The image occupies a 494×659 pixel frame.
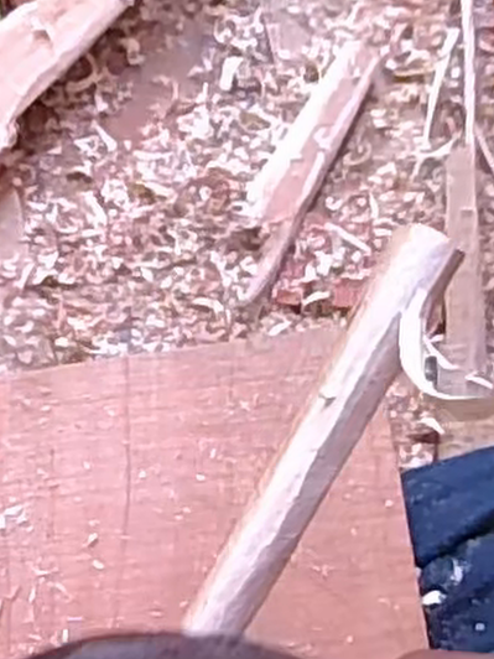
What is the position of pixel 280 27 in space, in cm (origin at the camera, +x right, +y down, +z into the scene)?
(2.0, -19.3, 68.1)

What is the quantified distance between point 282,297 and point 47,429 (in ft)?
0.811

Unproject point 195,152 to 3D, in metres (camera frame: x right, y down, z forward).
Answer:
(-0.036, -0.112, 0.660)

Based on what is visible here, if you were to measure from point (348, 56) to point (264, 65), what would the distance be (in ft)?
0.180

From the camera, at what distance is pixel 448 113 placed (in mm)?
671

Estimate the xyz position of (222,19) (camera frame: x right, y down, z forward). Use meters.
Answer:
(-0.019, -0.200, 0.684)

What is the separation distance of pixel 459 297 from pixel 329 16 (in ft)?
0.688

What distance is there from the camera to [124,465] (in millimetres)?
418

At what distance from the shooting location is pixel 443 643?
0.414m

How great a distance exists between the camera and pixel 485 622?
408mm

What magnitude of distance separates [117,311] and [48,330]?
0.152 ft

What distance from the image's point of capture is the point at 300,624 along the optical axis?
397mm

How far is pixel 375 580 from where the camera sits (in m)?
0.406

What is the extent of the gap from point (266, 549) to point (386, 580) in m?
0.212

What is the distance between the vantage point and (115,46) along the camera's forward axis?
0.677 metres

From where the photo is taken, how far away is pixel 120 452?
0.420 metres

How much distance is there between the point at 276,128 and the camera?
66.3 cm
